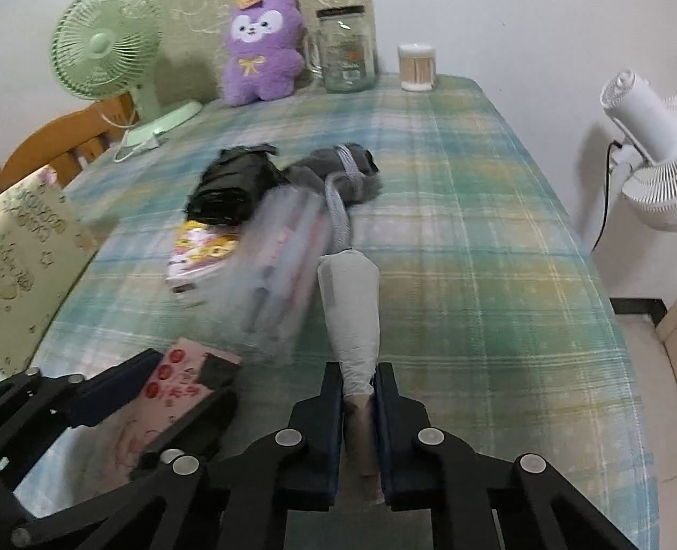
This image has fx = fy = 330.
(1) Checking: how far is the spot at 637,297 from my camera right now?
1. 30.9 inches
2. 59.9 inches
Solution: 1. 30.9 inches
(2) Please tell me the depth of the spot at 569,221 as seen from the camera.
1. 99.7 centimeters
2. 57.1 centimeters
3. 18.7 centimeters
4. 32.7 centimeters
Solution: 3. 18.7 centimeters
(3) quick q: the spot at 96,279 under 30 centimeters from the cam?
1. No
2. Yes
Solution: 2. Yes
